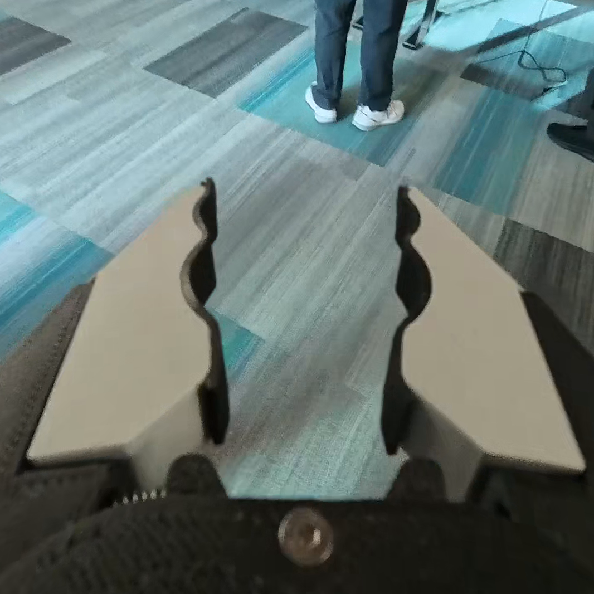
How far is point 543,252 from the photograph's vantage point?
5.230 ft

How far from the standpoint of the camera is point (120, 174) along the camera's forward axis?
169.0cm

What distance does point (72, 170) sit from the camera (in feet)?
5.536

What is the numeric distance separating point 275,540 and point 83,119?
217.0 cm

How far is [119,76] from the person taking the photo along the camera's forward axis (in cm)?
204.6

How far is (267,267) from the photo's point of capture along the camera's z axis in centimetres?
149.2

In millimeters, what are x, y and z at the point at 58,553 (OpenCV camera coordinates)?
(-26, 27, 55)

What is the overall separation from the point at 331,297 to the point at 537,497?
1383 mm

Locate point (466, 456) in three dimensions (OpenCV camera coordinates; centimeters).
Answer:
(2.5, 2.2, 6.8)

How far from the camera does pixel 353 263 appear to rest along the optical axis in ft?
4.982

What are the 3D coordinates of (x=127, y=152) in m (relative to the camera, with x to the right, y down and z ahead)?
(-0.681, -0.603, 1.755)

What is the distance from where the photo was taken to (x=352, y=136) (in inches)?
74.70

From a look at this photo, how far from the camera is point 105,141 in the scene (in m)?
1.787

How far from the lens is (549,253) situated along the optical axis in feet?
5.216
